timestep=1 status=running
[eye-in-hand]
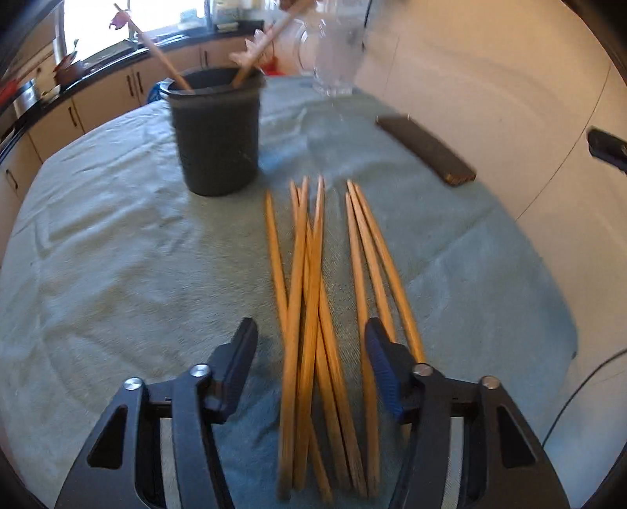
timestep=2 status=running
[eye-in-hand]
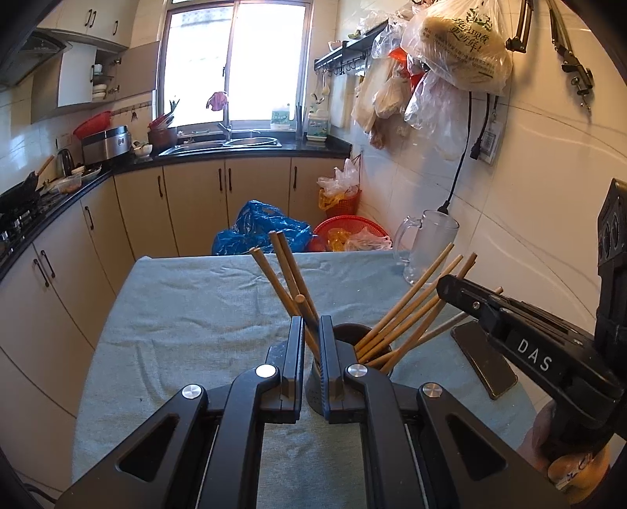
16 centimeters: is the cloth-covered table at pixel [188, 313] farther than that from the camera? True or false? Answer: true
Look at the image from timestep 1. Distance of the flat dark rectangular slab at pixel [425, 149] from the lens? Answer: 28.1 centimeters
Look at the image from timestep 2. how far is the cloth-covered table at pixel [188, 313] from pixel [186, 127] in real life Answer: 173.3 centimeters
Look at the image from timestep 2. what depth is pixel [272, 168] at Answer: 124.7 centimeters
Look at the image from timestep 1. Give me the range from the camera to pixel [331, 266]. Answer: 17.0 centimeters
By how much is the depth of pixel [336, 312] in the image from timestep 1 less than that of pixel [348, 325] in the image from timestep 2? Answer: 9.9 centimeters
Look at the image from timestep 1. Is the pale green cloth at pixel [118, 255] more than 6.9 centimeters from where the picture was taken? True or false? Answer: true
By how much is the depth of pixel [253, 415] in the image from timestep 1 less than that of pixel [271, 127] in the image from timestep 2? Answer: 148.0 centimeters
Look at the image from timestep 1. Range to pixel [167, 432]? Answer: 9.5 centimeters
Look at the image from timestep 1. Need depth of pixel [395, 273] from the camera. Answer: 16.9 centimeters
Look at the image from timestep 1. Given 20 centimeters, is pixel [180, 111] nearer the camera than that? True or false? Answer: true
